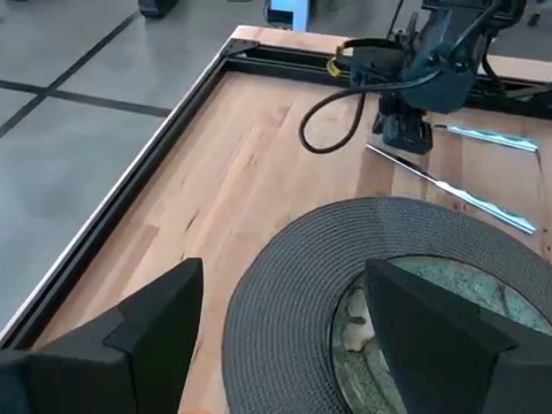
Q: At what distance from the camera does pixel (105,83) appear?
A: 208.8 centimetres
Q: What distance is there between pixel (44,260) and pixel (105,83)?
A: 120.1 centimetres
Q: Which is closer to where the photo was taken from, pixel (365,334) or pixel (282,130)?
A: Pixel (365,334)
